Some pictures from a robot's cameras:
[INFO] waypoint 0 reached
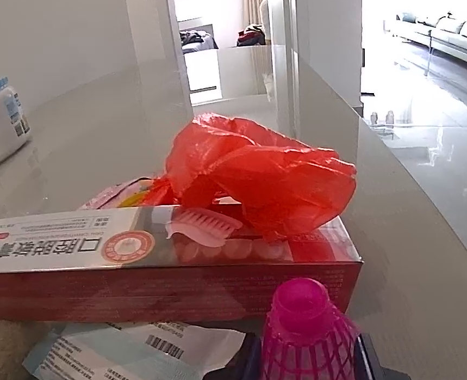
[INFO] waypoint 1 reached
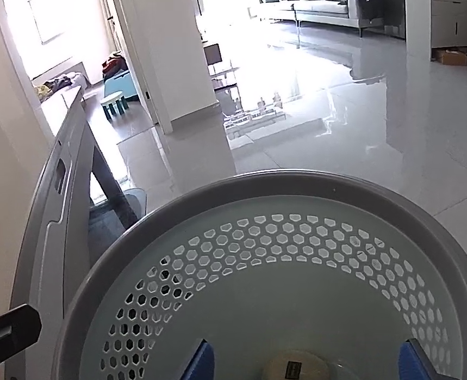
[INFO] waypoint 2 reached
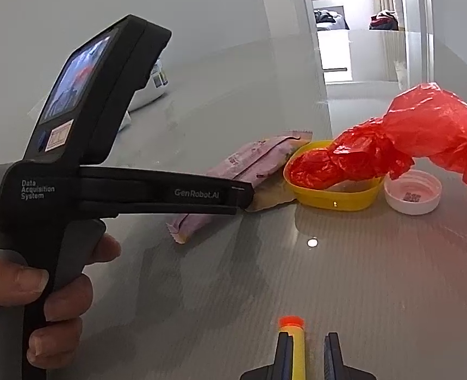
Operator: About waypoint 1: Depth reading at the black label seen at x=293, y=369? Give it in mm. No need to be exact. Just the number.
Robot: 261
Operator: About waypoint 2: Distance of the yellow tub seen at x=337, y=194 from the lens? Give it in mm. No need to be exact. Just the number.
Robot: 208
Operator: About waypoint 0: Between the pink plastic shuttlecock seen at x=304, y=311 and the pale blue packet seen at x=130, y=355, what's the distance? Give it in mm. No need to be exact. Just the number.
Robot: 92
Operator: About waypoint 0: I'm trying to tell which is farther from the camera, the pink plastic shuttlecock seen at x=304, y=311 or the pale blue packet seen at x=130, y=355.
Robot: pale blue packet
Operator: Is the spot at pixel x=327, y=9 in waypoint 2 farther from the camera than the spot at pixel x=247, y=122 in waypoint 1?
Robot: yes
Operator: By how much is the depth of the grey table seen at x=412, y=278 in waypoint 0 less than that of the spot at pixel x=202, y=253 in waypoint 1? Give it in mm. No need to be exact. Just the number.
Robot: 103
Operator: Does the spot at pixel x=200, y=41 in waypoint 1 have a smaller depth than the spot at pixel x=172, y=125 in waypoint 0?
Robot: no
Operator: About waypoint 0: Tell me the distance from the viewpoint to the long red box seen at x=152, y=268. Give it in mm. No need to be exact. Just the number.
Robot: 136
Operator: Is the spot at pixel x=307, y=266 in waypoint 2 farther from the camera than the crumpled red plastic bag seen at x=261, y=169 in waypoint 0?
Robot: yes
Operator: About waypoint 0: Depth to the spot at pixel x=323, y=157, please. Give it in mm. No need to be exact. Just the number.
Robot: 136
